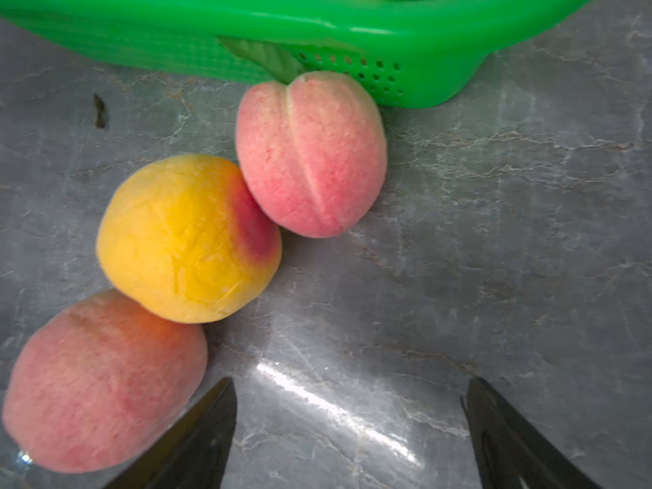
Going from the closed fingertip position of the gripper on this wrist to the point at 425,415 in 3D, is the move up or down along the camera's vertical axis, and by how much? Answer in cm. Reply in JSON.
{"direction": "down", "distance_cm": 3.8}

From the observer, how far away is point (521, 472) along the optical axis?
0.068m

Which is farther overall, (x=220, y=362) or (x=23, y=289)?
(x=23, y=289)

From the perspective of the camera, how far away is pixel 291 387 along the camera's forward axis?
0.170m

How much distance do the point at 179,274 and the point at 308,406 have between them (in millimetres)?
104

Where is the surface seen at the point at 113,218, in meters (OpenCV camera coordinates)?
(-0.091, -0.011, 0.126)

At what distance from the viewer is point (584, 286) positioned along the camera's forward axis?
134 millimetres

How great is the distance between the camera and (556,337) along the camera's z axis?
0.135m

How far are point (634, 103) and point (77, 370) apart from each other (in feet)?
0.981

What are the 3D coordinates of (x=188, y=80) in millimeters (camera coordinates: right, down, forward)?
(-105, -118, 219)

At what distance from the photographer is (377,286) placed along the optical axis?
6.39 inches

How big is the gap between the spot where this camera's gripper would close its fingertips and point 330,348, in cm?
7.1

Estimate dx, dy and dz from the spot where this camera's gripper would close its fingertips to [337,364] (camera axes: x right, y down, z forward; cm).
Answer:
(-0.1, 1.7, 6.8)

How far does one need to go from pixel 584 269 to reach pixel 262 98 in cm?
17.7

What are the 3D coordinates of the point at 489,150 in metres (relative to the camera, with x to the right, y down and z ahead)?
(0.096, -0.052, 0.153)

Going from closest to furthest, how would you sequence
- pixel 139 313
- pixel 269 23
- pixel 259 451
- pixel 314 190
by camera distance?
pixel 269 23, pixel 314 190, pixel 139 313, pixel 259 451

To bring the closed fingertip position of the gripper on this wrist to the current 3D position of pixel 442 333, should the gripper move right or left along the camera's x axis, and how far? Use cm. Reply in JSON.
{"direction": "right", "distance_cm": 5.7}

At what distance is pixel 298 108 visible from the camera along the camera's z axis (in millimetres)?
113

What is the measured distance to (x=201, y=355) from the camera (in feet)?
0.530

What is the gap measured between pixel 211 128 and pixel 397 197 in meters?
0.145

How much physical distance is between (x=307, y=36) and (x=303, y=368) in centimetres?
15.5

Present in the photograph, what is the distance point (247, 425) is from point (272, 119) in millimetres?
165

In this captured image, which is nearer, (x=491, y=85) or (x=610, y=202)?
(x=610, y=202)

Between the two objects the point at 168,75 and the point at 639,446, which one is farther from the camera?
the point at 168,75

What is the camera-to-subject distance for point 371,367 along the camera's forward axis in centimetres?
15.8

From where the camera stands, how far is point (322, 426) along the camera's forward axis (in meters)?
0.162

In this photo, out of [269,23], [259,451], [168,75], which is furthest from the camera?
[168,75]
